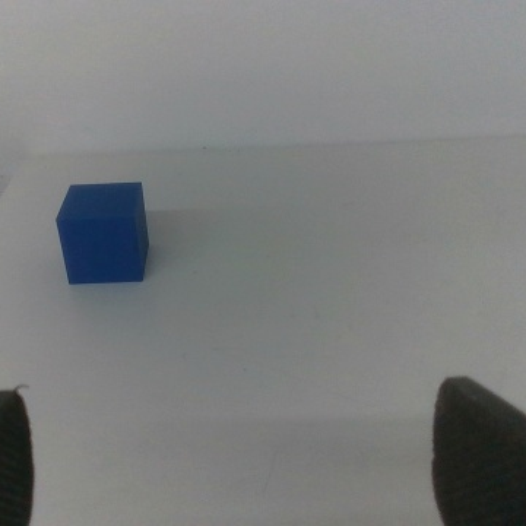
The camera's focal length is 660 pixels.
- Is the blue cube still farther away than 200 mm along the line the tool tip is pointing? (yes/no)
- Yes.
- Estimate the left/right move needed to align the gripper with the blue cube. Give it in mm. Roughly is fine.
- Left: 70 mm.
